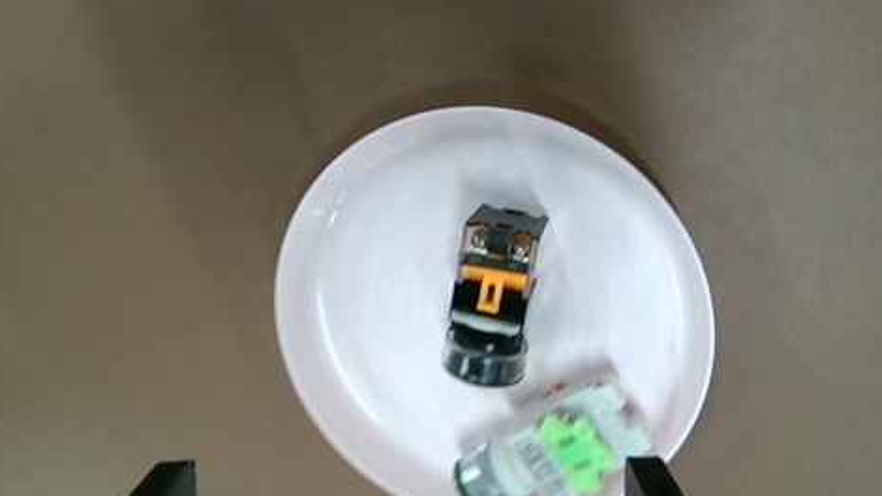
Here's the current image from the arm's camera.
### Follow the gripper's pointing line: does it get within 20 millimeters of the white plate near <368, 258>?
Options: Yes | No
No

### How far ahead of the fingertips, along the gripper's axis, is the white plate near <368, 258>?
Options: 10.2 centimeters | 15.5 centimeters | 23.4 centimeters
15.5 centimeters

